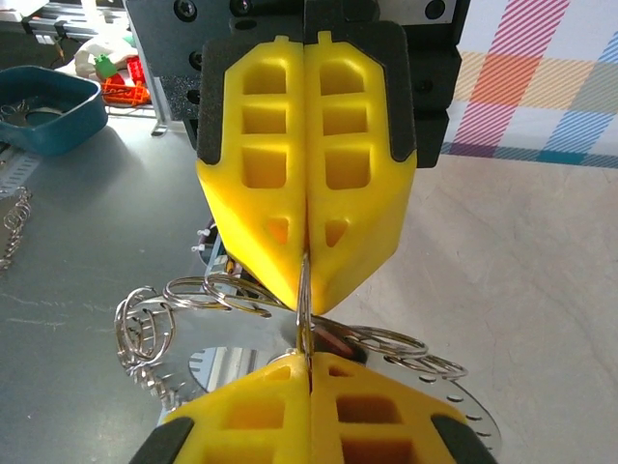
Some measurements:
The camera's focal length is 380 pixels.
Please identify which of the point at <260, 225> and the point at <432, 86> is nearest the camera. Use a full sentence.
Of the point at <260, 225> and the point at <432, 86>, the camera is closer to the point at <260, 225>.
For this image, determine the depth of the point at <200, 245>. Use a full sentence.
The camera is separated from the point at <200, 245> by 53.0 centimeters.
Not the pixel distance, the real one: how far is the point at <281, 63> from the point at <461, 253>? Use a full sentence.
The distance of the point at <281, 63> from the point at <461, 253> is about 50.9 centimeters.
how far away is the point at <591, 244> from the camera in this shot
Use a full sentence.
The range from the camera to the point at <591, 244> is 56.3 centimeters.
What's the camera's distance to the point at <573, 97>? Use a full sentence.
From the viewpoint of this photo, the point at <573, 97> is 65.4 centimeters away.
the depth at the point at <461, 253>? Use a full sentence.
The range from the camera to the point at <461, 253> is 54.2 centimeters.
